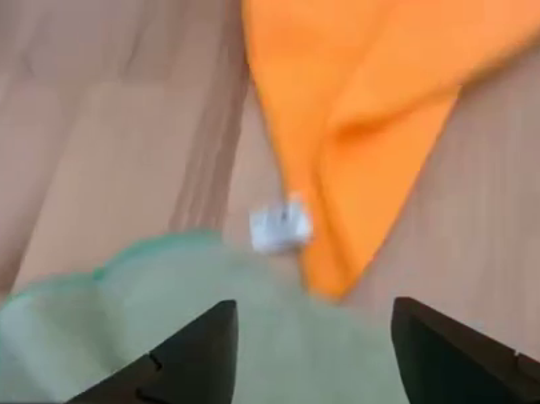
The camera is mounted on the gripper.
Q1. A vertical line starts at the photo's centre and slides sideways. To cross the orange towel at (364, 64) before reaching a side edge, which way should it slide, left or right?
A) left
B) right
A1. B)

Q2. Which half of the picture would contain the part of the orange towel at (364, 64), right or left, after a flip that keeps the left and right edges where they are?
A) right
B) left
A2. A)

